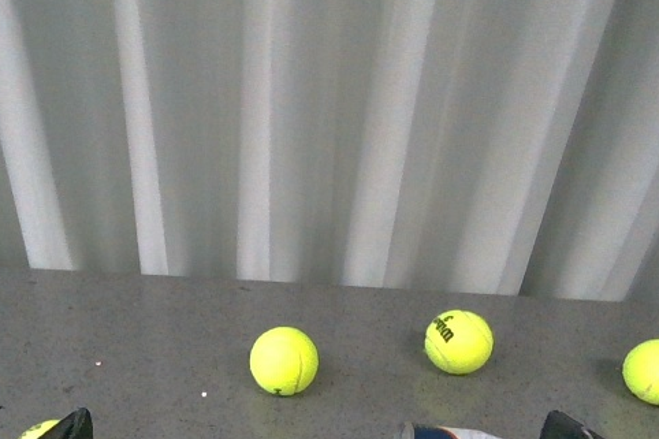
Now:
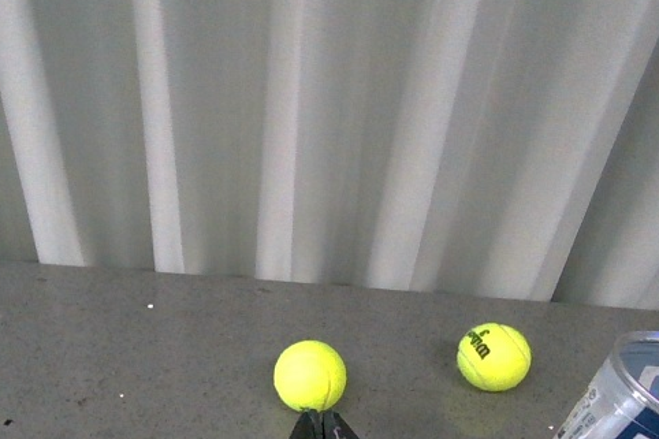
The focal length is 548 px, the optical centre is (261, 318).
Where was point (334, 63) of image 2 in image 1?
[303, 73]
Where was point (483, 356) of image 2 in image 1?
[447, 339]
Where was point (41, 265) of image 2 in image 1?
[31, 270]
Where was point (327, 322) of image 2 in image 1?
[303, 316]
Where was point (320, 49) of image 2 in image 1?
[289, 60]
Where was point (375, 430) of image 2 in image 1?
[346, 410]
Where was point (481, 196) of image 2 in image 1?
[447, 195]
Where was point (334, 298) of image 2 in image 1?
[311, 295]
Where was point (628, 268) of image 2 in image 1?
[589, 261]
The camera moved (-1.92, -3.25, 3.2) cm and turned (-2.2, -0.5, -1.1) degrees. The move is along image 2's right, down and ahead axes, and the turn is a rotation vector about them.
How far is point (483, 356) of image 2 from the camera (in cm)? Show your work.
In image 1: (447, 339)
Lens distortion: small
With the camera's turn undone = (447, 339) rotated by (2.2, 0.5, 1.1) degrees = (452, 322)
Disparity in y = 322 − 356 = -34 px
Pixels from centre = 322 − 318 = 4 px
Depth = (focal length × move down − pixels from centre × move ahead) / disparity = (548 × (-3.25) − 4 × 3.2) / (-34) = (-1781 − 12.8) / (-34) = -1793.8 / (-34) = 52.8 cm
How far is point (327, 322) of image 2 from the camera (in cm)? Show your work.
In image 1: (303, 316)
Lens distortion: small
With the camera's turn undone = (303, 316) rotated by (2.2, 0.5, 1.1) degrees = (308, 296)
Disparity in y = 296 − 322 = -26 px
Pixels from centre = 296 − 318 = -22 px
Depth = (focal length × move down − pixels from centre × move ahead) / disparity = (548 × (-3.25) − (-22) × 3.2) / (-26) = (-1781 − (-70.4)) / (-26) = -1710.6 / (-26) = 65.8 cm
